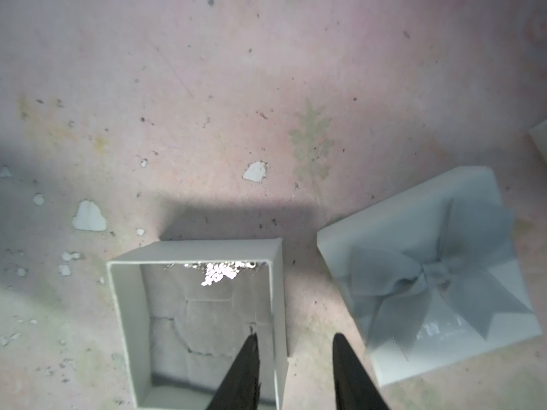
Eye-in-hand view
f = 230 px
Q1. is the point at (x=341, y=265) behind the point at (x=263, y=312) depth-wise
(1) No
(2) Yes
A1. (1) No

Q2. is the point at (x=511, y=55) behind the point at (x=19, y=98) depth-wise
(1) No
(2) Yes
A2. (1) No

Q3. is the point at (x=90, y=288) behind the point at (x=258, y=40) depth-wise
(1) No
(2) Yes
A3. (2) Yes

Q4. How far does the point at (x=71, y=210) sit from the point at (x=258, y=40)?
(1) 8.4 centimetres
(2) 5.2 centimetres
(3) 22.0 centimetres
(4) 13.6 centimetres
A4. (4) 13.6 centimetres

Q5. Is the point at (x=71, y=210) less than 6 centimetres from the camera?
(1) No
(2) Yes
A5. (1) No

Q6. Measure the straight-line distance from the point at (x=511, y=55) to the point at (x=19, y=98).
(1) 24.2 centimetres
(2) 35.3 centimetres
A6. (1) 24.2 centimetres

